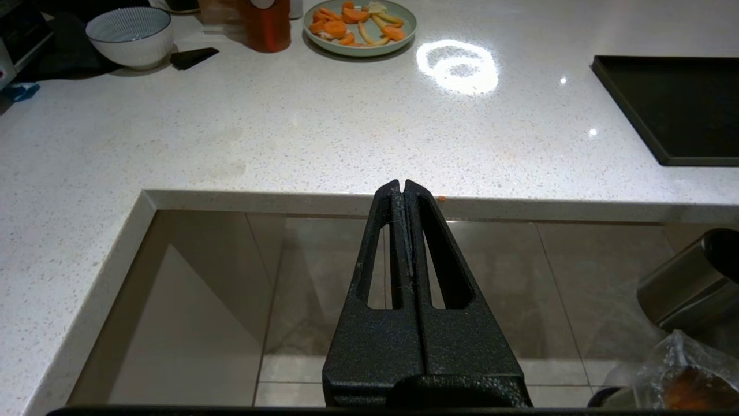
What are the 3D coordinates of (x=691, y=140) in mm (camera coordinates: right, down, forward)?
(440, -96, 506)

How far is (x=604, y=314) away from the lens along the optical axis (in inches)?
49.49

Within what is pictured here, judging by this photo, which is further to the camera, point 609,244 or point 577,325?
point 609,244

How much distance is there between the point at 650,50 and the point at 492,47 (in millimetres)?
288

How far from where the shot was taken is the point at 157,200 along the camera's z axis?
0.44m

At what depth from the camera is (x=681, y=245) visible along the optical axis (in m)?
1.40

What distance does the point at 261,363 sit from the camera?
1.11 m

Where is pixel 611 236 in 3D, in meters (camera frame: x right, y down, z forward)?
(0.962, 0.097, 1.469)

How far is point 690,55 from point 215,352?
1007mm

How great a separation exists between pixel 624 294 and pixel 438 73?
117.9 centimetres

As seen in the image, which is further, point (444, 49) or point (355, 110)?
point (444, 49)

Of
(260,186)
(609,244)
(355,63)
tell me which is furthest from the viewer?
(609,244)

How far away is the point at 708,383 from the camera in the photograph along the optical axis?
2.836 ft

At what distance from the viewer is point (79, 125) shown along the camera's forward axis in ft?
1.61

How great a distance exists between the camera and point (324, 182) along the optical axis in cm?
43.9

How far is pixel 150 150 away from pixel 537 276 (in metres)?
1.28

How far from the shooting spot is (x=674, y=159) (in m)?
0.47

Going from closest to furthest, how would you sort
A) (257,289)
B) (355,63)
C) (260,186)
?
(260,186) < (355,63) < (257,289)

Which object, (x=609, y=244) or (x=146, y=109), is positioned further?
(x=609, y=244)

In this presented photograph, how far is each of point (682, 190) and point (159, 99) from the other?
0.69 m

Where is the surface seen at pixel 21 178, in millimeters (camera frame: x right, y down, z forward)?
(-394, -38, 431)

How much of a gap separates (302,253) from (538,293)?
84.0 cm

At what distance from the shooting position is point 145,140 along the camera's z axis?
47.6 cm
